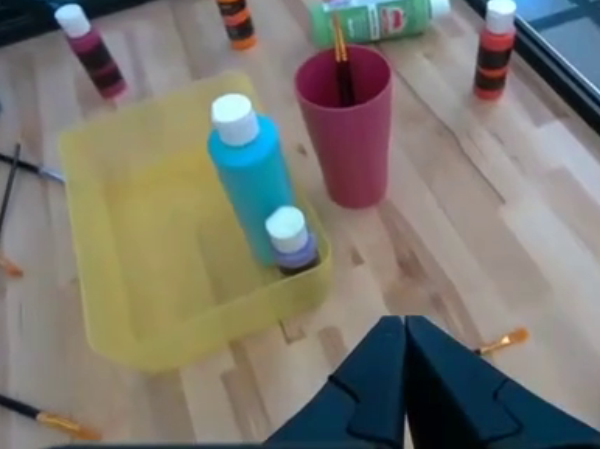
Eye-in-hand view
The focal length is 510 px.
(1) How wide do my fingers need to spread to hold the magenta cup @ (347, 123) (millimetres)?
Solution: Probably around 66 millimetres.
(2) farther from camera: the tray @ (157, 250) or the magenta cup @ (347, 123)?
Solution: That's the tray.
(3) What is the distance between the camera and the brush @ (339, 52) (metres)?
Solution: About 0.401 metres.
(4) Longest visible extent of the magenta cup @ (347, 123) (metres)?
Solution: It measures roughly 0.125 metres.
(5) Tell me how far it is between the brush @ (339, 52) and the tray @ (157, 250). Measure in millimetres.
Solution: About 243 millimetres apart.
